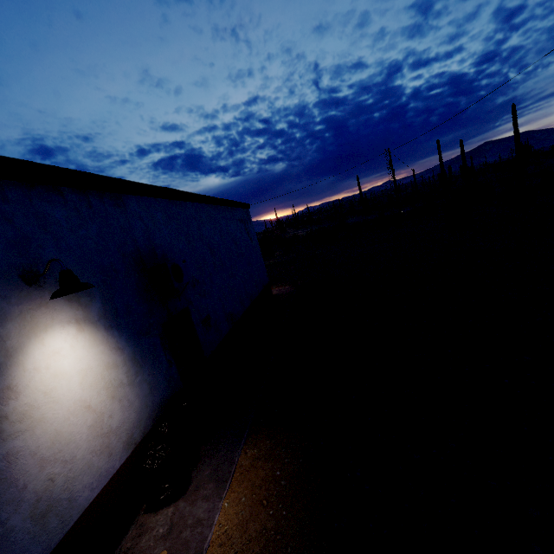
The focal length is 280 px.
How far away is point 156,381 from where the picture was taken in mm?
4996

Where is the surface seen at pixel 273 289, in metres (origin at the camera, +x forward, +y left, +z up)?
(16.64, 0.18, -0.75)

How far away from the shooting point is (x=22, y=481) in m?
2.82

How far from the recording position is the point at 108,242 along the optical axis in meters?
4.66

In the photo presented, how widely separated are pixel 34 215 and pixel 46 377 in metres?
2.03

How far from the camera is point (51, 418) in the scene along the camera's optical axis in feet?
10.5

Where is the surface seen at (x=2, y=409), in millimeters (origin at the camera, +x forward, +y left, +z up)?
(2787, 2765, -1337)

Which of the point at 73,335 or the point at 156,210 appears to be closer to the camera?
the point at 73,335

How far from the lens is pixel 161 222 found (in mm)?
6336

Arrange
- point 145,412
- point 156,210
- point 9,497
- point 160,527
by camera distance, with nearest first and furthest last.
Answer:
point 9,497
point 160,527
point 145,412
point 156,210

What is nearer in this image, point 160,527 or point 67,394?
point 67,394

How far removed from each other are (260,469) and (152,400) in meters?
2.15

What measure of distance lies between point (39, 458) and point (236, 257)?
8401 mm

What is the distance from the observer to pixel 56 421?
3.25 m

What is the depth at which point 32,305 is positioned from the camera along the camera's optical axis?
328 centimetres

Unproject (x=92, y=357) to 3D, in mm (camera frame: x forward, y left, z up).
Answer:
(3881, 2589, -1122)

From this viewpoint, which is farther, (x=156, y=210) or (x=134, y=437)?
(x=156, y=210)

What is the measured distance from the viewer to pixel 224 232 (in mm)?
10203

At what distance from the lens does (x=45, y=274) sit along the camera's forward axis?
352 cm

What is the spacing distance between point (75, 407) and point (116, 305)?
1561mm

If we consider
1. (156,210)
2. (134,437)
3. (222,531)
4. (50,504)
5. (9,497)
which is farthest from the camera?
(156,210)

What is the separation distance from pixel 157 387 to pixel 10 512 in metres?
2.38

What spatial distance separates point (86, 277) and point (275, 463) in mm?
3998
